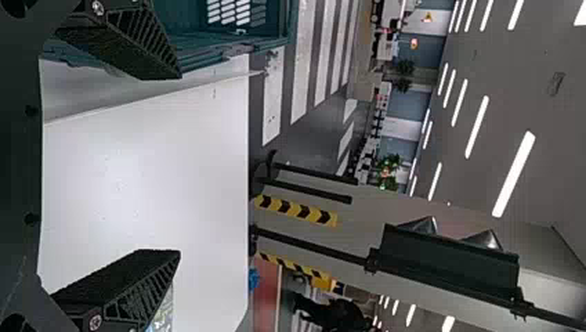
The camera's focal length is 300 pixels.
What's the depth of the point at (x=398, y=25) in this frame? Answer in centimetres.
662.6

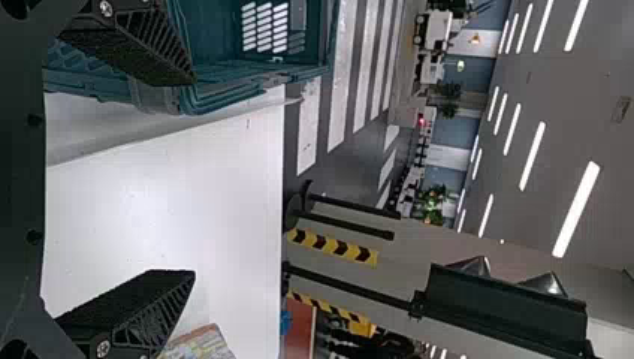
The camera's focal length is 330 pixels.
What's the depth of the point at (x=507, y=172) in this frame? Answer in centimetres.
723.7

